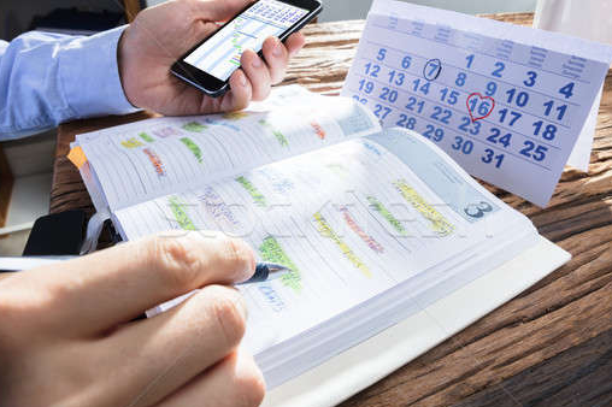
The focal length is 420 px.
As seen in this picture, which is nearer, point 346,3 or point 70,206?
point 70,206

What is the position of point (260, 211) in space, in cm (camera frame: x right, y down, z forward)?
(-3, 1, 30)

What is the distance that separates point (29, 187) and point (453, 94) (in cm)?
146

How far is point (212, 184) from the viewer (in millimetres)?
331

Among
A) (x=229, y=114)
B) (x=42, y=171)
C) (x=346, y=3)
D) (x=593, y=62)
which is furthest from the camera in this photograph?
(x=42, y=171)

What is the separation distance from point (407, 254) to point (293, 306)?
86 mm

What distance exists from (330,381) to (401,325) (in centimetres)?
6

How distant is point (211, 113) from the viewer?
1.53 feet

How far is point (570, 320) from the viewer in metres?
0.25

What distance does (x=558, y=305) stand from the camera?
258mm

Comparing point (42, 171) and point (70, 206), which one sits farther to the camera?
point (42, 171)

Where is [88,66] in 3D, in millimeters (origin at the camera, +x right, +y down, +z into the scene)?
(-243, -153, 489)

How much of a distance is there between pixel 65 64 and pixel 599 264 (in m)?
0.56

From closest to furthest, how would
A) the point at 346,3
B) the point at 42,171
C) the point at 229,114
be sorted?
the point at 229,114
the point at 346,3
the point at 42,171

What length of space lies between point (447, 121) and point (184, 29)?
331 millimetres

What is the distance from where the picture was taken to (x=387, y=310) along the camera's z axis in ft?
0.80

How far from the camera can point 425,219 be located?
301mm

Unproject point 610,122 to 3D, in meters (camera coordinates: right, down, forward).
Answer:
(0.36, -0.10, 0.49)

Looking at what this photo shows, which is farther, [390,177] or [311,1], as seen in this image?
[311,1]

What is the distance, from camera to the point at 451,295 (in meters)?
0.26

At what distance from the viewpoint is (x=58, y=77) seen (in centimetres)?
48

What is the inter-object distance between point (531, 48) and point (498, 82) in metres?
0.04

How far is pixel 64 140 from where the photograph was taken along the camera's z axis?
456mm
